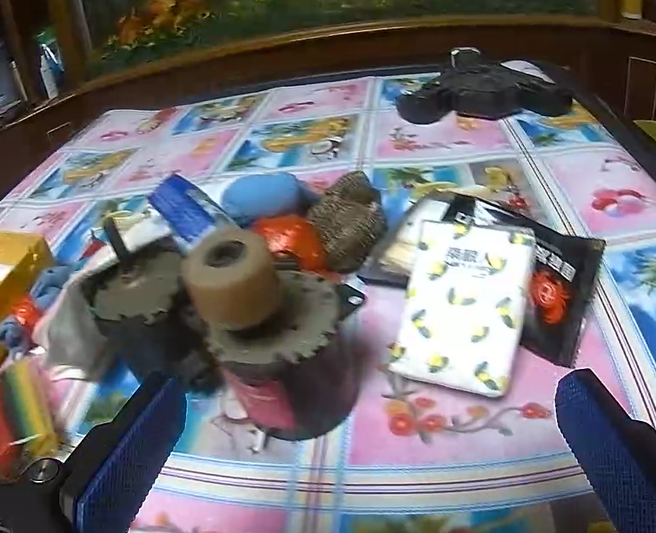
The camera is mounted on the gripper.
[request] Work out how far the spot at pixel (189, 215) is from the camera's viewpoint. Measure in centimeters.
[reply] 19.8 centimeters
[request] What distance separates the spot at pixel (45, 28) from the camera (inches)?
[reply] 51.0 inches
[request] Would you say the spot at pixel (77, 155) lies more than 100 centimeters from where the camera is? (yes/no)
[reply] no
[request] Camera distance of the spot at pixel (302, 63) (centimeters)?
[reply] 122.8 centimeters
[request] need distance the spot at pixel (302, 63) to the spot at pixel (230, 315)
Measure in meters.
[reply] 1.236 meters
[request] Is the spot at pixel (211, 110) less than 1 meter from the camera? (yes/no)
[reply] yes
